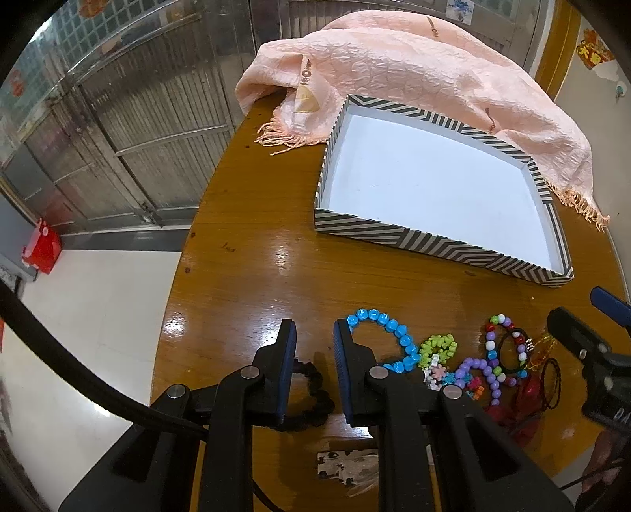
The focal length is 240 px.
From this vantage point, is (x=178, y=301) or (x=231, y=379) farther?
(x=178, y=301)

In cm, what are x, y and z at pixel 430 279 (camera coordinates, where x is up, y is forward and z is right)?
(-1.4, 21.0, 10.8)

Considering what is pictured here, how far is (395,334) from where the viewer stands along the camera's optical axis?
0.19 m

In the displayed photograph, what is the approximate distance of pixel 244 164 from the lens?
0.28 meters

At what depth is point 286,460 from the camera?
0.476 feet

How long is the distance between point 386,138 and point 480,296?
0.24 meters

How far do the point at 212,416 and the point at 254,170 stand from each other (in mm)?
276

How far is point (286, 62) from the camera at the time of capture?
25.2 cm

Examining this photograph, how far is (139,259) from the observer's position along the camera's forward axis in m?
1.15

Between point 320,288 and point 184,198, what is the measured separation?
44.36 inches

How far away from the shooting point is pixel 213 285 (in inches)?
8.32

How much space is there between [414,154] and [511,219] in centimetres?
15.9

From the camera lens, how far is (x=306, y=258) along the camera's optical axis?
22.2cm

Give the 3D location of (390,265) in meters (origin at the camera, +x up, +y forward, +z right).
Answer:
(-0.001, 0.217, 0.069)

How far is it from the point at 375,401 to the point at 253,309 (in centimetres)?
15.2

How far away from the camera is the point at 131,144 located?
701 millimetres

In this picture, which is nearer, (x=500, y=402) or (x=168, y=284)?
(x=500, y=402)

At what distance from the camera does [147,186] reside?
95.0 centimetres

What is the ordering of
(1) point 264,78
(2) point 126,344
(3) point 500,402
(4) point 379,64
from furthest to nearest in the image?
(2) point 126,344, (1) point 264,78, (4) point 379,64, (3) point 500,402

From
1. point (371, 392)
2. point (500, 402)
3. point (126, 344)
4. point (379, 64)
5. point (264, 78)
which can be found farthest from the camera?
point (126, 344)

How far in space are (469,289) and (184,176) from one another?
1096 millimetres

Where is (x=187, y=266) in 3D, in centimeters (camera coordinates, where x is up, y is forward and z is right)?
(-0.2, 22.1, -13.0)

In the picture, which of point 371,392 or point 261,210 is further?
point 261,210
